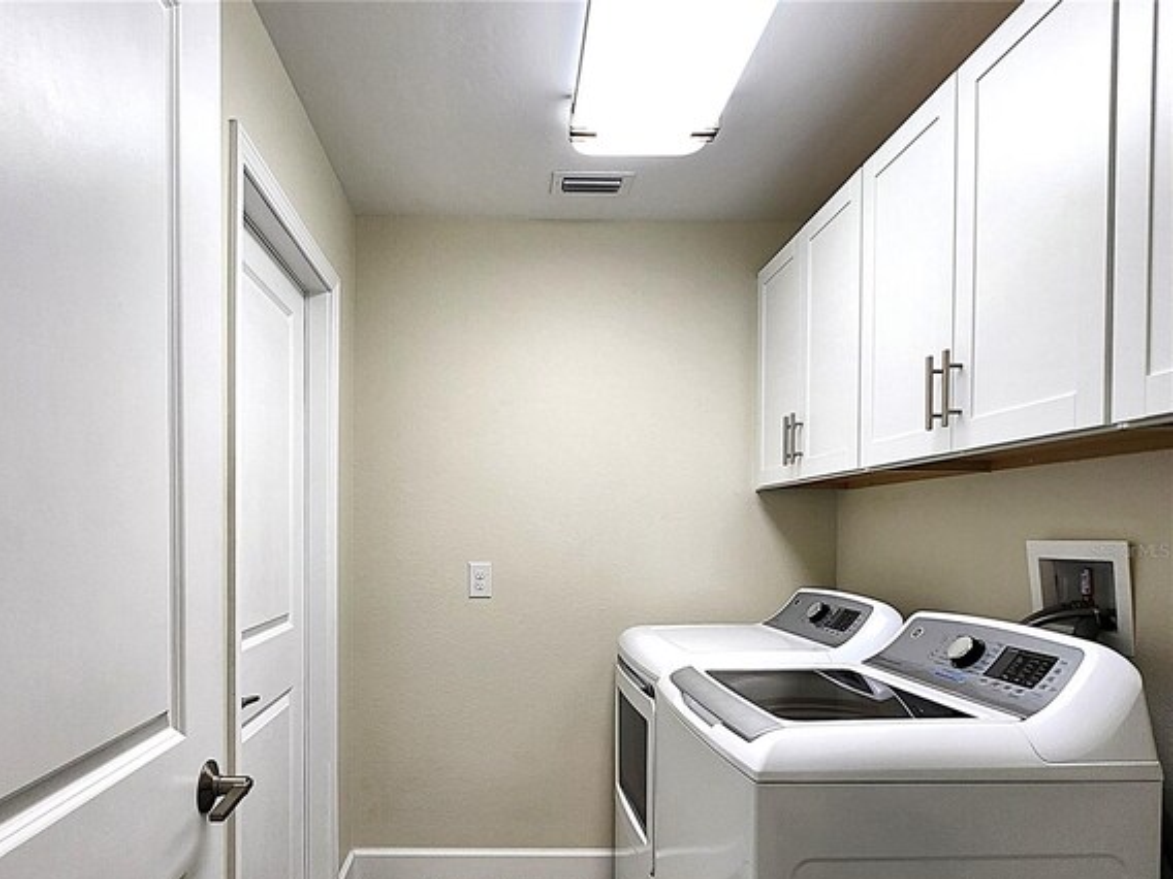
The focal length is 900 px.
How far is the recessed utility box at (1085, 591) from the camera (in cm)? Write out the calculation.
Edge pixels: (1123, 539), (1123, 653)
Physical size ≈ 21.2 cm
Size in the image = 653 - 539 = 114 px
Distance from the camera = focal length * physical size / size in the image = 900 * 21.2 / 114 = 167.4 cm
